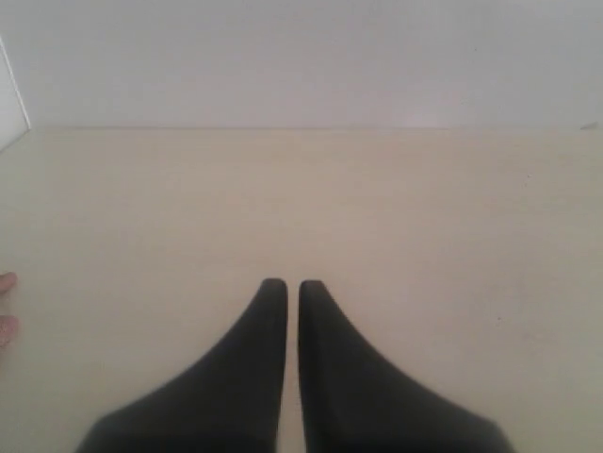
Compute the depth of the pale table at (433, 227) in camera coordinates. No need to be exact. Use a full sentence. The photo places the pale table at (433, 227) at a depth of 45 cm.
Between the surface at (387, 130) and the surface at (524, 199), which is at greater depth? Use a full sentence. Of the surface at (387, 130) and the surface at (524, 199), the one sitting further away is the surface at (387, 130).
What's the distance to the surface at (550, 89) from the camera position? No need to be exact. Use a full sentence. The surface at (550, 89) is at a depth of 60 cm.
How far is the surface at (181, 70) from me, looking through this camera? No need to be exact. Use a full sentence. The surface at (181, 70) has a depth from the camera of 61 cm.
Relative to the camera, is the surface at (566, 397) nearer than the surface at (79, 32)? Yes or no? Yes.
